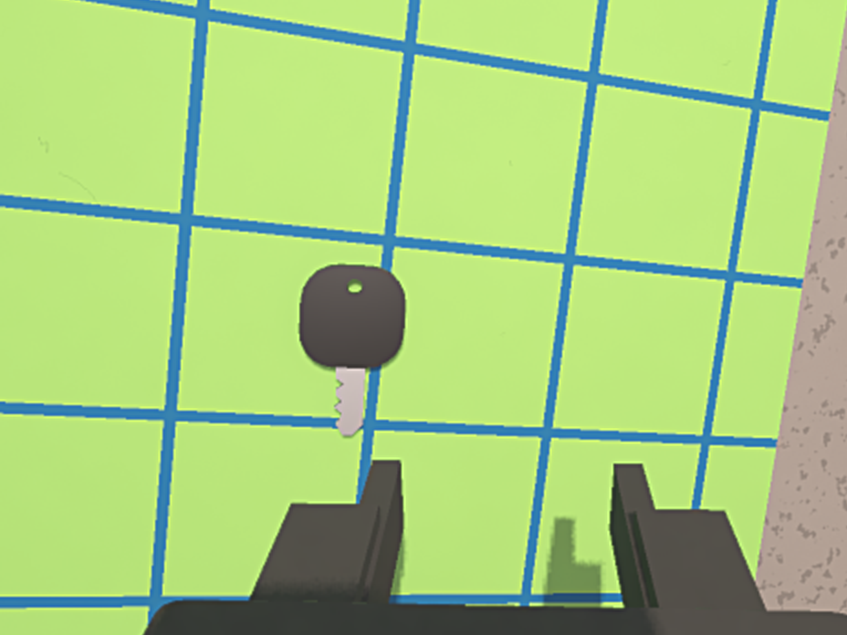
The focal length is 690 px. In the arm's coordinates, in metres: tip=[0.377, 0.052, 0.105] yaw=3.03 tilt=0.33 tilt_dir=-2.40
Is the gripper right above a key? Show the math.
Key: pixel (351, 329)
Where the gripper would land: (466, 408)
Offset right in the image ≈ -0.032 m
Offset up in the image ≈ 0.026 m
Image right, in the arm's axes = (cos(yaw), sin(yaw)) = (cos(3.03), sin(3.03)) = (-0.994, 0.111)
Image up, in the arm's axes = (-sin(yaw), cos(yaw)) = (-0.111, -0.994)
Move = offset right × image right + offset up × image up = -0.032 × (-0.994, 0.111) + 0.026 × (-0.111, -0.994) = (0.029, -0.029) m
Goal = tip + move = (0.377, 0.052) + (0.029, -0.029) = (0.406, 0.023) m
Length of the move = √(0.029² + (-0.029)²) = 0.041 m
Lined up (within 0.02 m)? 0.041 ≥ 0.02, so no
